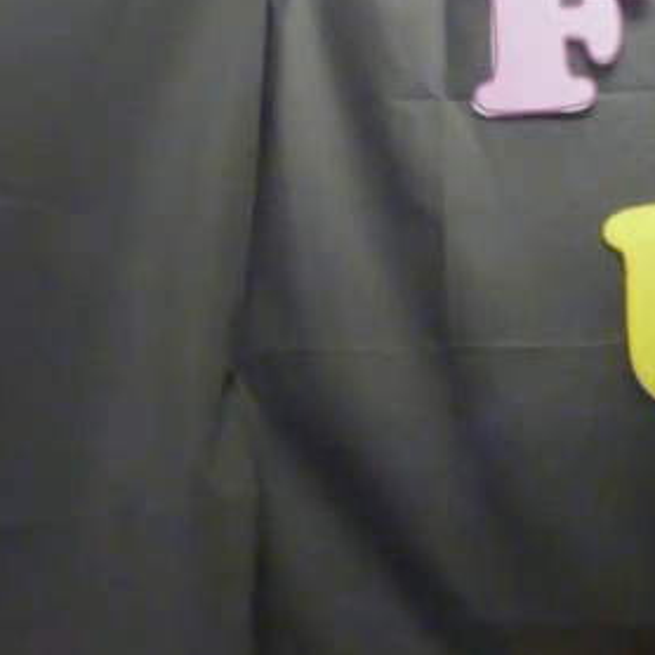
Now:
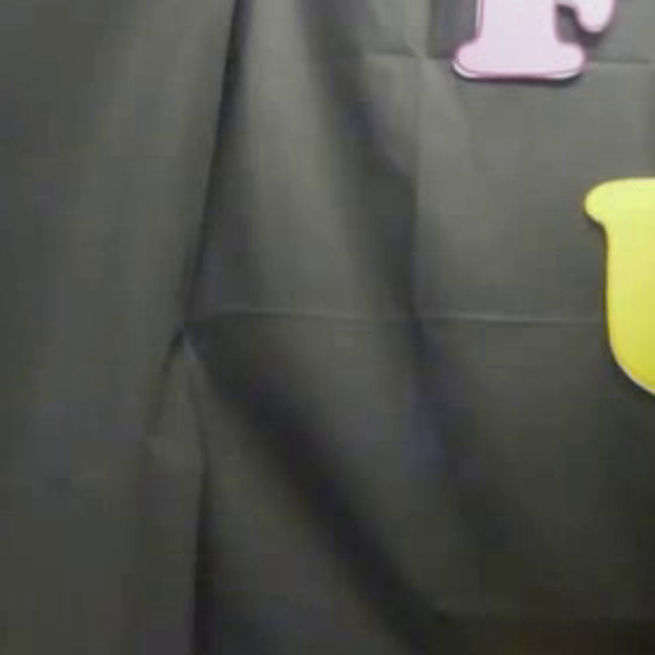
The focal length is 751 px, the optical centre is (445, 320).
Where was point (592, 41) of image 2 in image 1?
[602, 72]
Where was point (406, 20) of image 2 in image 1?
[425, 63]
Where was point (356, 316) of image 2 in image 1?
[393, 348]
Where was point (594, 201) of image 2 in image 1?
[612, 229]
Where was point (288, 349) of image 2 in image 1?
[332, 381]
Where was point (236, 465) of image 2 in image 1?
[289, 489]
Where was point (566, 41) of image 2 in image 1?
[578, 74]
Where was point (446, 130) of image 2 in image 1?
[469, 169]
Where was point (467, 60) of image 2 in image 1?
[485, 99]
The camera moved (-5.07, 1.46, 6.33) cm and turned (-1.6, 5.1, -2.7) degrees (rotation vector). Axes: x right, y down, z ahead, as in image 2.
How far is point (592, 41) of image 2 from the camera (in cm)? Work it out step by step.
Same point in image 1: (602, 72)
Lens distortion: too large to triangulate
Depth by eye ≈ 100.7 cm
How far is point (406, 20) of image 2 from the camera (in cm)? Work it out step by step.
Same point in image 1: (425, 63)
Lens distortion: too large to triangulate
Depth by eye ≈ 104.6 cm
